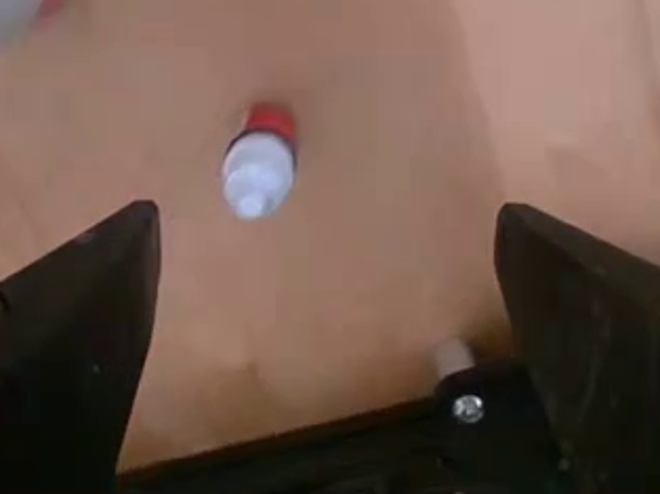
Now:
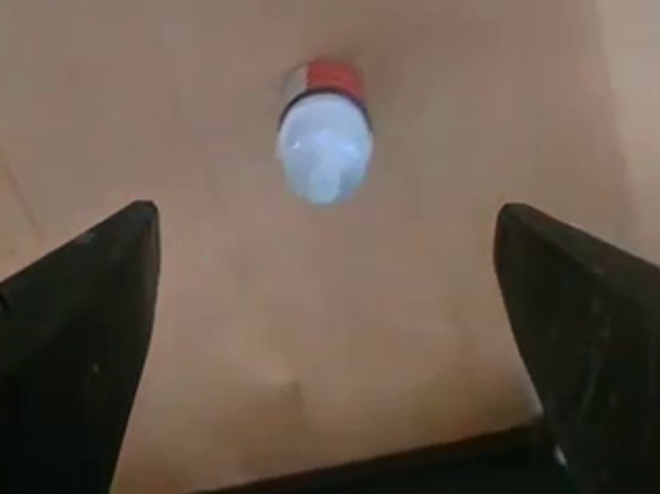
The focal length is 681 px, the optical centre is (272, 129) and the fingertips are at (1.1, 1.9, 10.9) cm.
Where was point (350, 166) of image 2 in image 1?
[273, 190]
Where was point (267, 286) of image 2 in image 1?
[224, 285]
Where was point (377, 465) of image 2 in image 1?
[328, 429]
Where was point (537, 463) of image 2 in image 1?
[448, 420]
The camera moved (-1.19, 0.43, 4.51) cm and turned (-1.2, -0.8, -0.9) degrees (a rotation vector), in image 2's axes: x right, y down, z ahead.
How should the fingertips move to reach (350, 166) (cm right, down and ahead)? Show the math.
Match in image 1: (273, 190)
Lens distortion: small
Corrected for the turn = (273, 190) rotated by (1.2, 0.8, 0.9) degrees = (282, 176)
Shift in x = 282 − 350 = -68 px
Pixels from centre = 282 − 272 = 10 px
Depth = (focal length × move right − pixels from centre × move ahead) ÷ shift = (681 × (-1.19) − 10 × 4.51) ÷ (-68) = (-810.39 − 45.1) ÷ (-68) = -855.49 ÷ (-68) = 12.6 cm
Right of the camera = (x − centre x) × depth ÷ focal length = (350 − 272) × 12.6 ÷ 681 = 1.4 cm
Down from the camera = (y − centre y) × depth ÷ focal length = (166 − 129) × 12.6 ÷ 681 = 0.7 cm
Offset = (right, down, depth) − fingertips = (1.4, 0.7, 12.6) − (1.1, 1.9, 10.9) = (0.3, -1.2, 1.7) cm
Between the fingers? no
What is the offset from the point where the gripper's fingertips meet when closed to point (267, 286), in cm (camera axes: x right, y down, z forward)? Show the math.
Match in image 1: (224, 285)
Lens distortion: small
Corrected for the turn = (224, 285) rotated by (1.2, 0.8, 0.9) degrees = (231, 269)
Shift in x = 231 − 267 = -36 px
Pixels from centre = 231 − 272 = -41 px
Depth = (focal length × move right − pixels from centre × move ahead) ÷ shift = (681 × (-1.19) − (-41) × 4.51) ÷ (-36) = (-810.39 − (-184.91)) ÷ (-36) = -625.48 ÷ (-36) = 17.4 cm
Right of the camera = (x − centre x) × depth ÷ focal length = (267 − 272) × 17.4 ÷ 681 = -0.1 cm
Down from the camera = (y − centre y) × depth ÷ focal length = (286 − 129) × 17.4 ÷ 681 = 4.0 cm
Offset = (right, down, depth) − fingertips = (-0.1, 4.0, 17.4) − (1.1, 1.9, 10.9) = (-1.2, 2.1, 6.5) cm
Between the fingers? no
